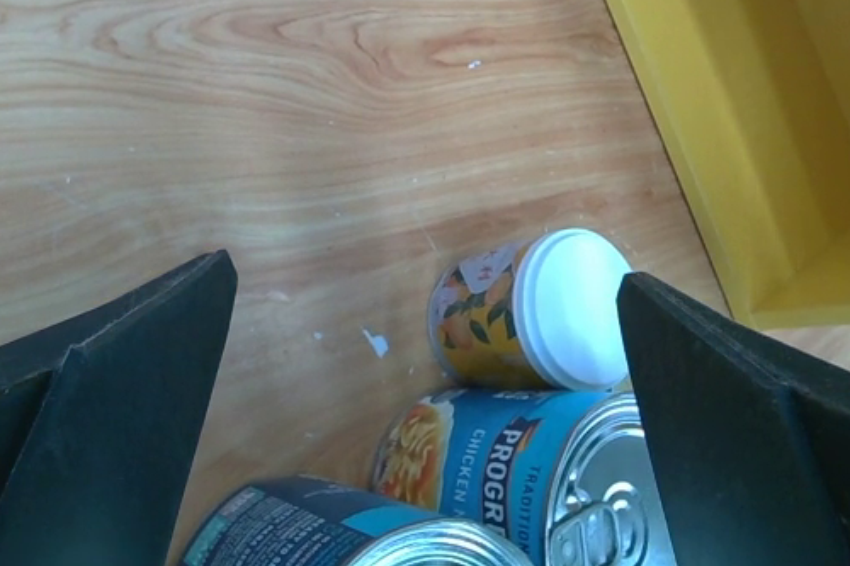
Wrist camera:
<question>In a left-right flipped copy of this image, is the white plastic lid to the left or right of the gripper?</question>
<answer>left</answer>
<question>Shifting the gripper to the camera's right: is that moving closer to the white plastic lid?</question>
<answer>yes</answer>
